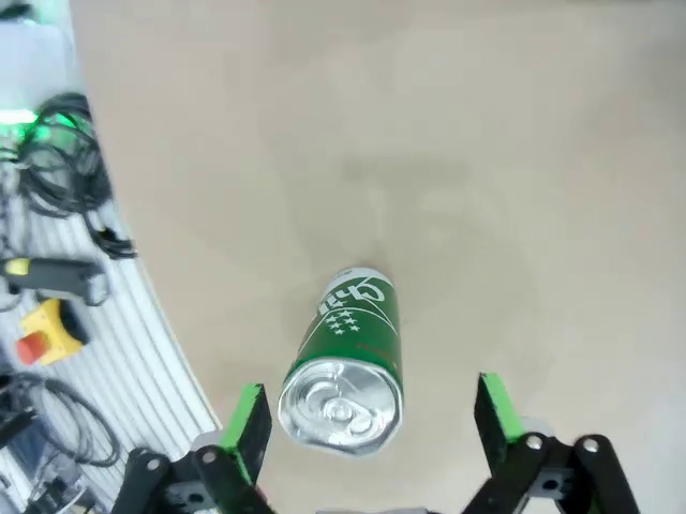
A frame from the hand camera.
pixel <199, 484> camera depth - 8.7 cm.
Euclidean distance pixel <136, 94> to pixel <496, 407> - 30.3 cm.
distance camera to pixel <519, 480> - 7.4 cm.
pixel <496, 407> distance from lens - 10.6 cm.
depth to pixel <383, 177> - 24.4 cm.
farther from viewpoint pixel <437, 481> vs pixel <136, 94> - Pixel <437, 481>.
